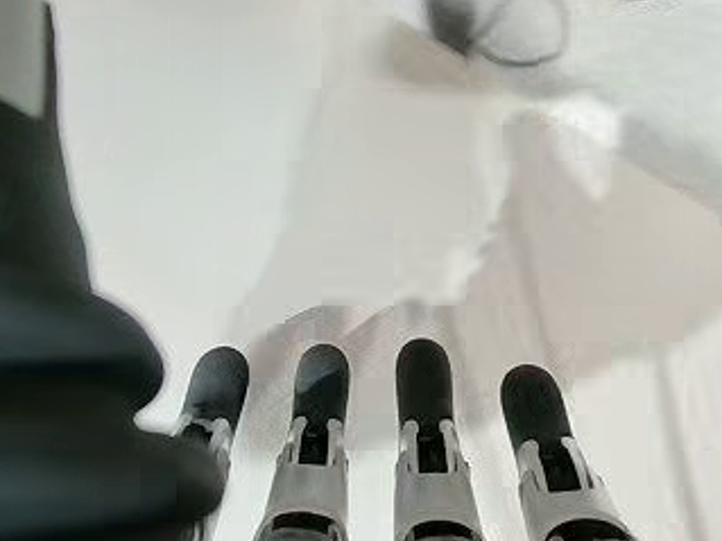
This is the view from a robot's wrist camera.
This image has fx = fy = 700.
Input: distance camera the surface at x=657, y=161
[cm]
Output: ~57.2 cm
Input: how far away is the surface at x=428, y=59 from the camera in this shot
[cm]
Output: ~45.5 cm
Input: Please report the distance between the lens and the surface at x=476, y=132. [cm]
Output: ~37.9 cm
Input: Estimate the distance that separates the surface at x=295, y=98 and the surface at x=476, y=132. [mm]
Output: ~120 mm
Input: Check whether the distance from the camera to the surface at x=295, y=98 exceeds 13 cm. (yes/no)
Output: yes
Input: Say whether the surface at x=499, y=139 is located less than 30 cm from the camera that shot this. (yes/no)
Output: no
